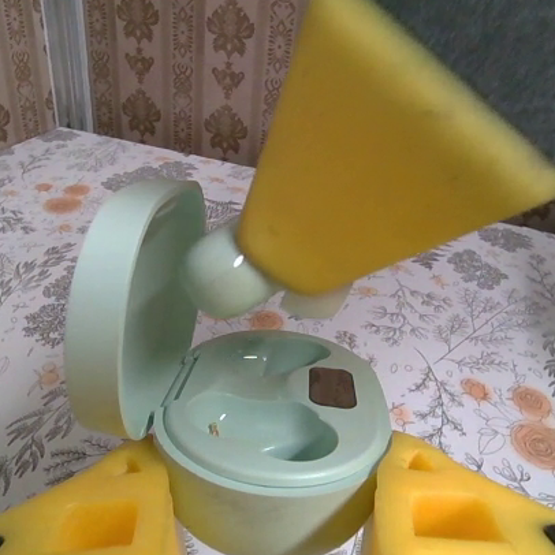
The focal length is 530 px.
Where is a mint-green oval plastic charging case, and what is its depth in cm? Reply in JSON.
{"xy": [271, 424], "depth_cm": 8.7}
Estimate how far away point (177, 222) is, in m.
0.102
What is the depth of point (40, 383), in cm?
35.4
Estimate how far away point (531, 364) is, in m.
0.411
